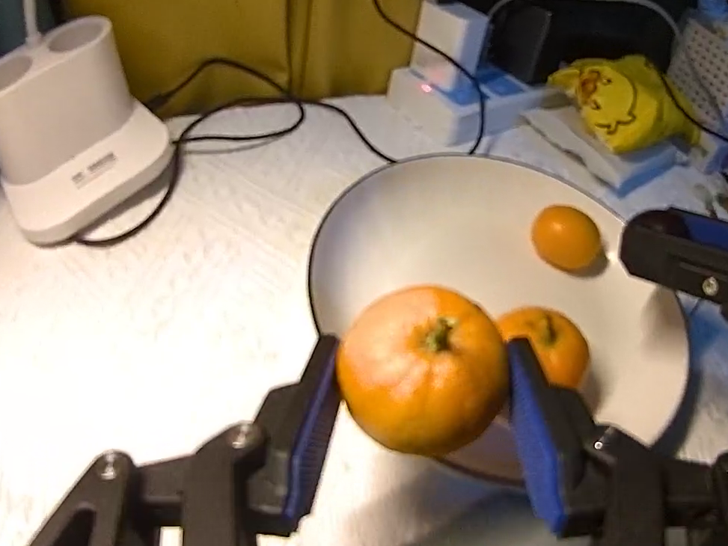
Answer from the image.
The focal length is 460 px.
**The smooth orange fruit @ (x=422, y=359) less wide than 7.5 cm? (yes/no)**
yes

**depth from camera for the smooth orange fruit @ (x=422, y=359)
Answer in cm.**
9.5

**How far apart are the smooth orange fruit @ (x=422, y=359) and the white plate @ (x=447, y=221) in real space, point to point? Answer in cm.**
14.8

